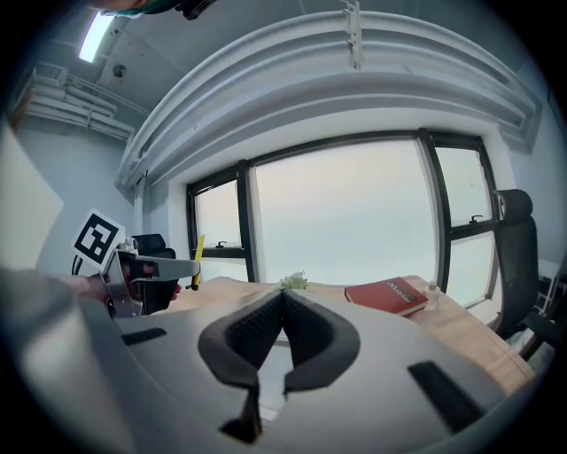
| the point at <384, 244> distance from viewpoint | 852 mm |
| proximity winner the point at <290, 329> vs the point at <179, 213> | The point at <290, 329> |
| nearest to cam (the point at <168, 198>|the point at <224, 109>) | The point at <224, 109> |
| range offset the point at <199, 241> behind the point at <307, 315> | 142 mm |
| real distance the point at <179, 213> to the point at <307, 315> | 1799 mm |
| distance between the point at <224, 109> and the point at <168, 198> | 1141 mm |
